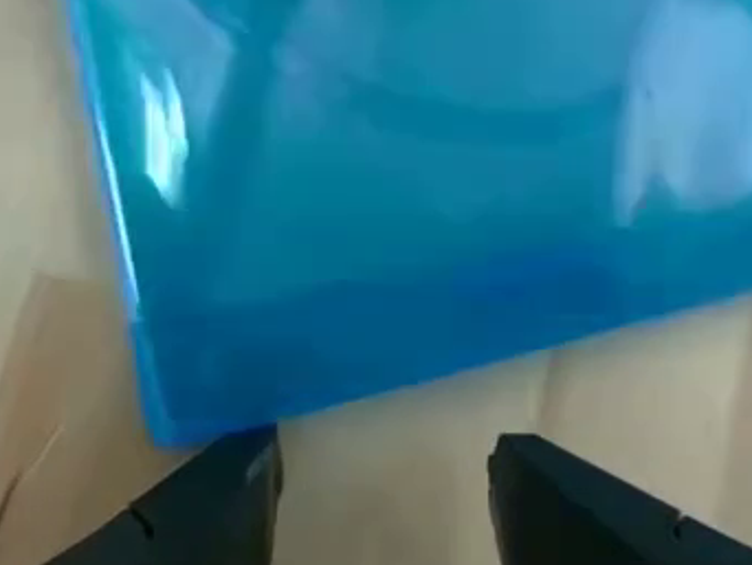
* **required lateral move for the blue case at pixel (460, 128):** right
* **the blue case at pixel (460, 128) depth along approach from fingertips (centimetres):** 1.1
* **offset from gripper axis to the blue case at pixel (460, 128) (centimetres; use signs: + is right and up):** [1.1, 4.8]
